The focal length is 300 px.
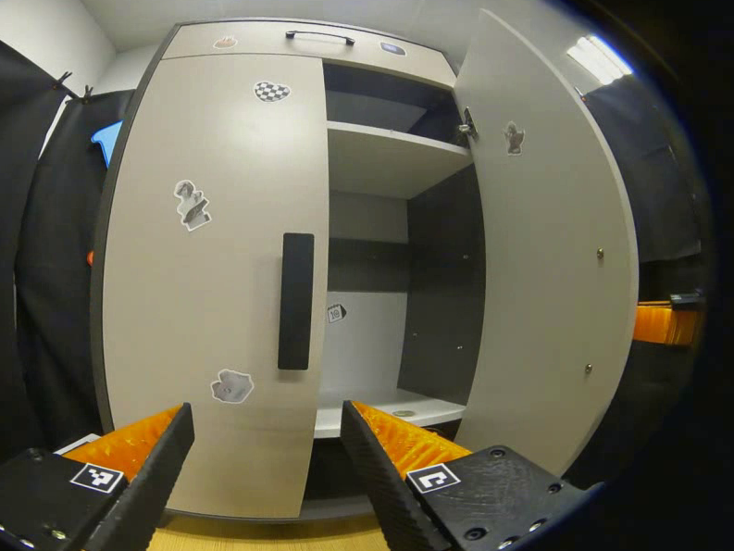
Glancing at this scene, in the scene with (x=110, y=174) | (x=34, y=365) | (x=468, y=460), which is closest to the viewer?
(x=468, y=460)

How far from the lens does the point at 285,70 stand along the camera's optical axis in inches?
12.24

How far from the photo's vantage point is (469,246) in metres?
0.465

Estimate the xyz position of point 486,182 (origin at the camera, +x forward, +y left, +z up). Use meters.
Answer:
(0.396, -0.186, 0.149)

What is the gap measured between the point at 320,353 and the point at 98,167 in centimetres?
86.0

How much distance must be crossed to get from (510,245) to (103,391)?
0.542 m

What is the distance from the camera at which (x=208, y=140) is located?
10.52 inches

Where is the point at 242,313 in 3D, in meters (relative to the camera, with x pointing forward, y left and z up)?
(0.274, 0.123, -0.044)

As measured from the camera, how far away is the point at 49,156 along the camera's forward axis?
0.433 meters

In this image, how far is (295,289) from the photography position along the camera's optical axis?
26.4 cm

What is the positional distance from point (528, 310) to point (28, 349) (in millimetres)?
1147

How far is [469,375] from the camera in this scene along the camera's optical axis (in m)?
0.438

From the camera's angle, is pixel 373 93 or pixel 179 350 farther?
pixel 373 93

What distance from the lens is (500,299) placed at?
38.3cm

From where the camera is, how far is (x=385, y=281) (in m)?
0.657

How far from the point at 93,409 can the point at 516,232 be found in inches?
41.51

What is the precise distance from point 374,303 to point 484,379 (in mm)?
322

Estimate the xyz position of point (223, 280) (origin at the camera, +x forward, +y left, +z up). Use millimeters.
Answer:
(269, 142, -5)

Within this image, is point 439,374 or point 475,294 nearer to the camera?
point 475,294

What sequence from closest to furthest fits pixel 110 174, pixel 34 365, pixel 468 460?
pixel 468 460 < pixel 110 174 < pixel 34 365

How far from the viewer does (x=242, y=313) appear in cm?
27.4

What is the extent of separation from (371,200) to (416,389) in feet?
1.559

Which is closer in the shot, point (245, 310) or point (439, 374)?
point (245, 310)
